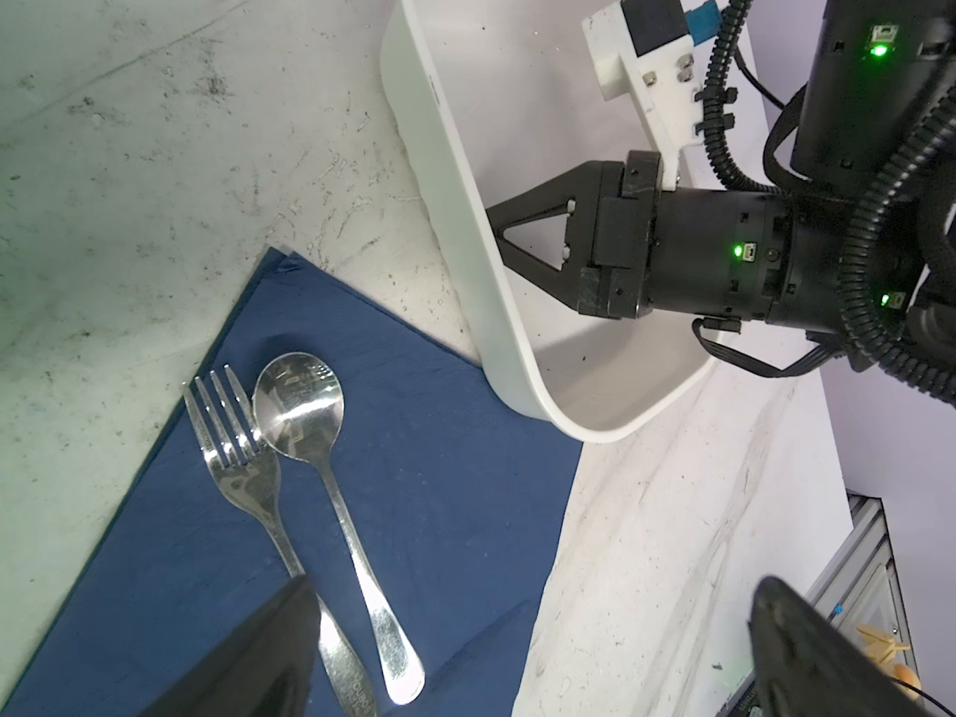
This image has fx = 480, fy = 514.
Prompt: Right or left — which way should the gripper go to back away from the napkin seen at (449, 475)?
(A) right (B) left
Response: A

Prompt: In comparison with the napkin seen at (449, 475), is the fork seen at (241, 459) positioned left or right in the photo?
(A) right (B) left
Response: B

